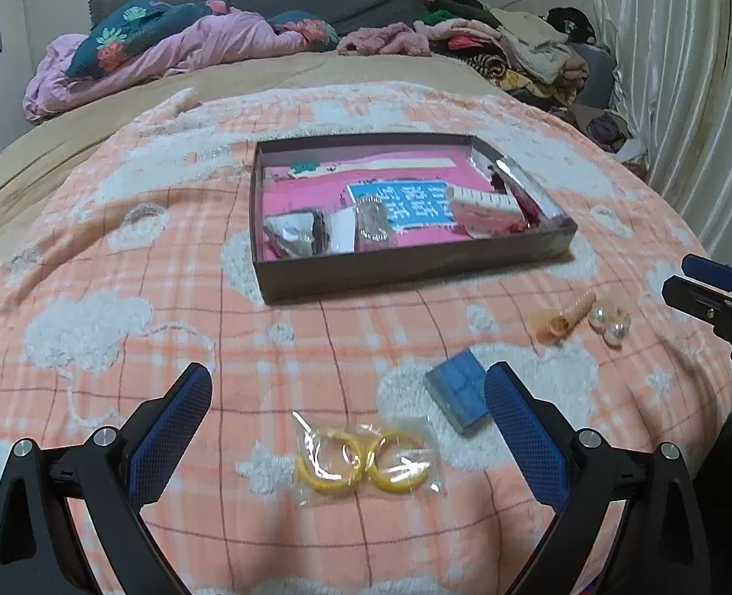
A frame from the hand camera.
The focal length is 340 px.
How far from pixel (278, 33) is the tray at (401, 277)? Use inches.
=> approximately 58.1 in
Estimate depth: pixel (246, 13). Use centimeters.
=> approximately 99.9 cm
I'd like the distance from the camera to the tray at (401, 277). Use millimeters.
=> approximately 261 mm
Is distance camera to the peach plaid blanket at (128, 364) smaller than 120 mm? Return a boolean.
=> false
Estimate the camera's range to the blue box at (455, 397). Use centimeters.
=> approximately 18.7 cm
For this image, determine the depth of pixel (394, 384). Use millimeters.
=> approximately 209 mm
